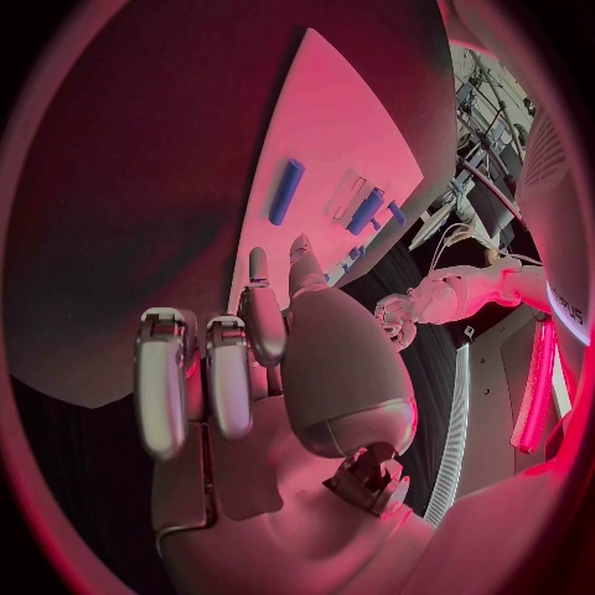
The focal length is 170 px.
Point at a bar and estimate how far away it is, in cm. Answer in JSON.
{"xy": [286, 191], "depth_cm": 12.6}
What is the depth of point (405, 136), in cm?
15.7
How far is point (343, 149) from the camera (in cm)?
13.7
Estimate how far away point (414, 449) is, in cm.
110.8
